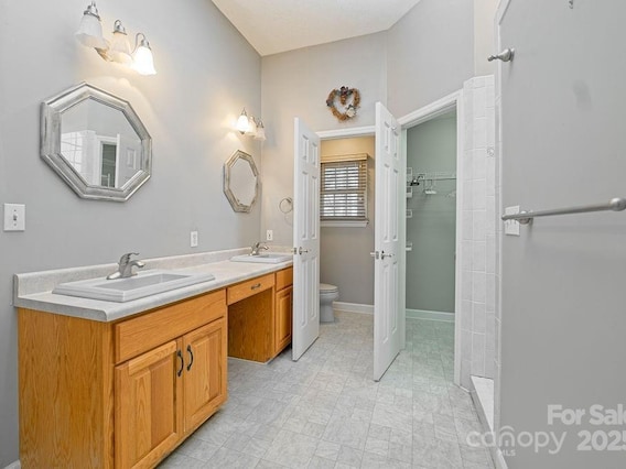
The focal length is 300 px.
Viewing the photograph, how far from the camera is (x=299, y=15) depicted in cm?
279

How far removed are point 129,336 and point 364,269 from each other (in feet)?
10.2

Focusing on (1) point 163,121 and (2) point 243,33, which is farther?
(2) point 243,33

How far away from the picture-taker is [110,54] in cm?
162

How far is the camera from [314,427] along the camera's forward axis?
5.59ft

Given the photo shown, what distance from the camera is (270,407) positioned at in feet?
6.16

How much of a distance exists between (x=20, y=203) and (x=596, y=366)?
7.03 feet

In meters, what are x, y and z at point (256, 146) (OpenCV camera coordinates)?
(-0.63, -0.97, 3.29)

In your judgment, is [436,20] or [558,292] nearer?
[558,292]

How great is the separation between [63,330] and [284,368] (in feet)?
5.28

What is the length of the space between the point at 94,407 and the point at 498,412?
1.77m

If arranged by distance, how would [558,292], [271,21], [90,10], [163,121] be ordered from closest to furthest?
[558,292], [90,10], [163,121], [271,21]

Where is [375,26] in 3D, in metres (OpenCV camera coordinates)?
(0.62, -2.07, 2.98)

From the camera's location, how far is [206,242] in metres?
2.54

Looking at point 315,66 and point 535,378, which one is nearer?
point 535,378

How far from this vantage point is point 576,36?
820 millimetres

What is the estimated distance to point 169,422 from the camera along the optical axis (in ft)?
4.58

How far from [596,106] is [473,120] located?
1434mm

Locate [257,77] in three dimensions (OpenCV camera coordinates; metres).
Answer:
(-0.63, -1.77, 3.34)

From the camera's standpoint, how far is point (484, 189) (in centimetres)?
202

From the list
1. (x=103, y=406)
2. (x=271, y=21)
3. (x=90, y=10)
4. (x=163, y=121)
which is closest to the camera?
(x=103, y=406)

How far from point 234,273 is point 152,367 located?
817mm

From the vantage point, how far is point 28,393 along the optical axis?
4.19 feet
